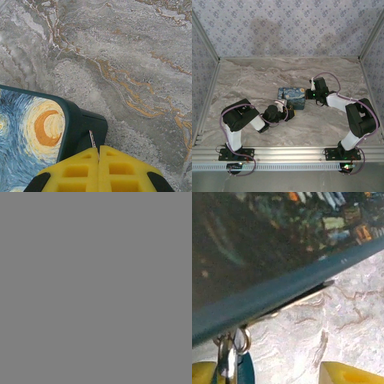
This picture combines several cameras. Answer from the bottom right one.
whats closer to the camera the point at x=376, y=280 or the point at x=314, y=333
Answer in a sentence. Between the point at x=376, y=280 and the point at x=314, y=333, the one more in the foreground is the point at x=314, y=333.
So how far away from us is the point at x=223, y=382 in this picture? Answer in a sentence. The estimated depth of the point at x=223, y=382 from the camera is 7.7 cm.
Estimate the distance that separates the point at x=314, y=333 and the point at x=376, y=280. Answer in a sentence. Taking depth into account, the point at x=314, y=333 and the point at x=376, y=280 are 10.2 cm apart.
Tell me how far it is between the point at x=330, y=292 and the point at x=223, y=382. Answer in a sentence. A string stretched from the point at x=330, y=292 to the point at x=223, y=382 would measure 12.5 cm.
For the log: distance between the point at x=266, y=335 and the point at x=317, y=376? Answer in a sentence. The real-world distance between the point at x=266, y=335 and the point at x=317, y=376 is approximately 3.5 cm.
